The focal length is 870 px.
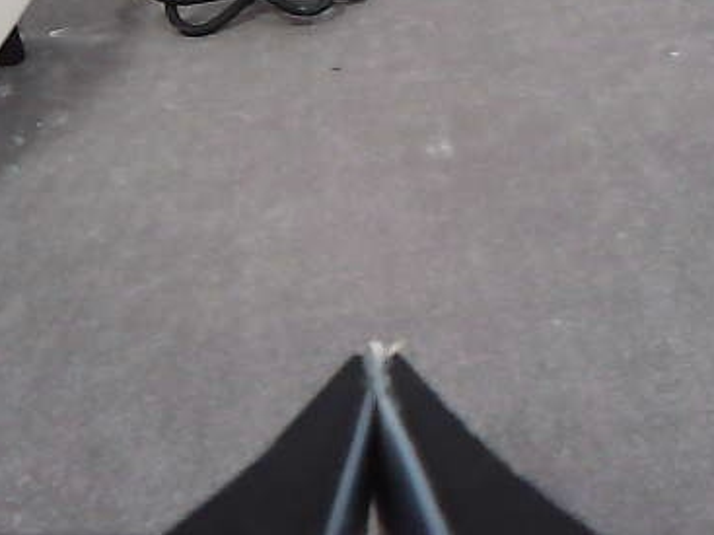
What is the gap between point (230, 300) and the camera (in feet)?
1.090

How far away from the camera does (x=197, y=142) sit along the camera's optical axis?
42.8cm

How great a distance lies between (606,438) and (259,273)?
0.145 meters

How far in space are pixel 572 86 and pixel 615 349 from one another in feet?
0.645

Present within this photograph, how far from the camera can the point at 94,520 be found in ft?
0.848

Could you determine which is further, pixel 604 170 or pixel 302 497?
pixel 604 170

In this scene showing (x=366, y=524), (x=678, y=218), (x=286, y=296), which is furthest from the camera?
(x=678, y=218)

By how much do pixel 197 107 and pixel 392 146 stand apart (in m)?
0.113

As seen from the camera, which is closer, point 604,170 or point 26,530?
point 26,530

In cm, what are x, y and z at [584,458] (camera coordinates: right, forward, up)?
(6.8, 26.4, -5.7)

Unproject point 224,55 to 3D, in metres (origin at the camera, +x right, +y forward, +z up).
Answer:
(-0.078, 0.510, 0.125)

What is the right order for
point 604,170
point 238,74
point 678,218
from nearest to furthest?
point 678,218, point 604,170, point 238,74

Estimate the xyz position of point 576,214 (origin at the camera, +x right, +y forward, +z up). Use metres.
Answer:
(0.091, 0.361, 0.022)

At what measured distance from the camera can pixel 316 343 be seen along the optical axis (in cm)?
31.1

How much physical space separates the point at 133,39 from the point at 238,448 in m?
0.338

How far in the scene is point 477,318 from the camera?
31.6 cm

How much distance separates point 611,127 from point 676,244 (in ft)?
0.309

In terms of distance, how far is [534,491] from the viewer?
3.57 inches

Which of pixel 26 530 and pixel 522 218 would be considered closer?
pixel 26 530

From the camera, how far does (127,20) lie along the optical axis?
56.0 cm

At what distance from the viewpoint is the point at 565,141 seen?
1.340 feet

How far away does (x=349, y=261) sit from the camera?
1.137 ft

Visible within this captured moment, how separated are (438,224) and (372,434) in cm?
25.7
